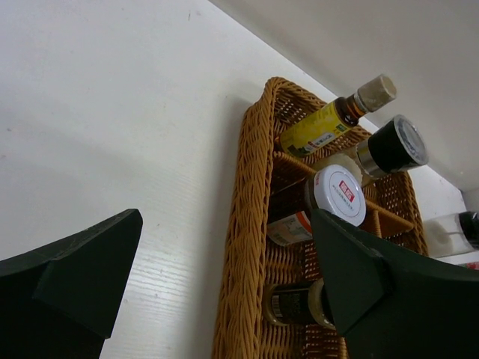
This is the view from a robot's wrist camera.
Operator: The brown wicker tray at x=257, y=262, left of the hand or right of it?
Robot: right
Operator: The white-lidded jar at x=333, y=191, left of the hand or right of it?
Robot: right
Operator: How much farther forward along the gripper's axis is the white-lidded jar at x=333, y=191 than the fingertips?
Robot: 78 mm
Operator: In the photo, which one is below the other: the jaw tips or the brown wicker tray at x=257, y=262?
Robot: the brown wicker tray at x=257, y=262
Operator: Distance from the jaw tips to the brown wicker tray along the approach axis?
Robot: 19 mm
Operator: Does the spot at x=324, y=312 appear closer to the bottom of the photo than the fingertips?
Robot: yes
